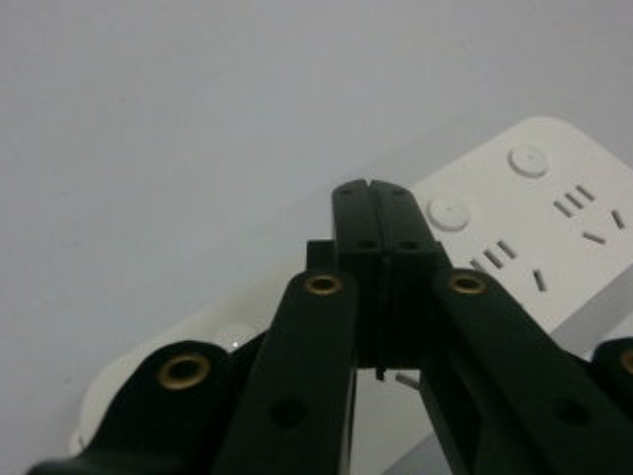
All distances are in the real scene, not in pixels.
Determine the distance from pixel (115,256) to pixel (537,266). Roughly 6.4 inches.
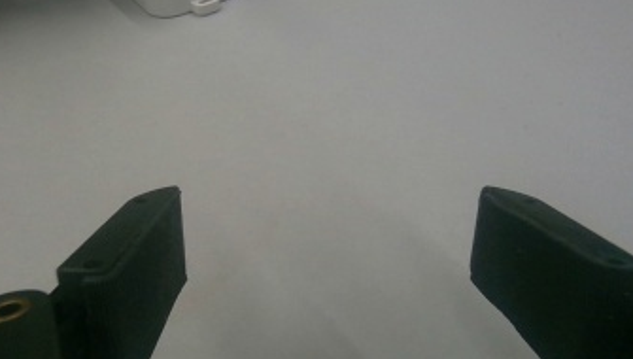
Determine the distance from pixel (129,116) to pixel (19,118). Roughly 2.2 inches.
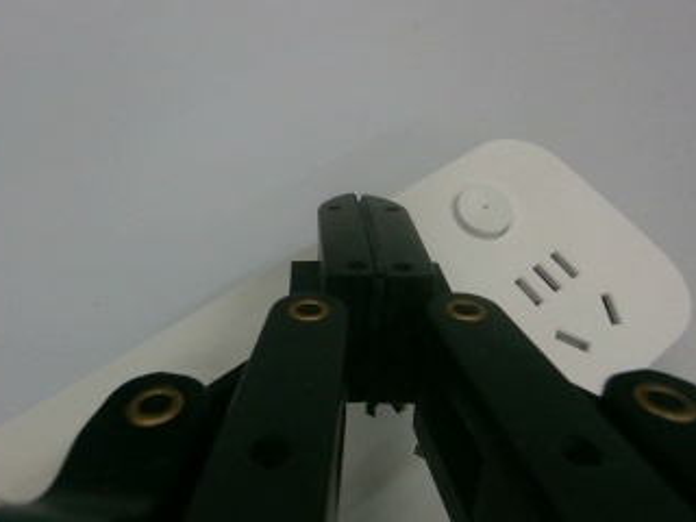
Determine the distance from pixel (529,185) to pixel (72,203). Roughly 5.6 inches.
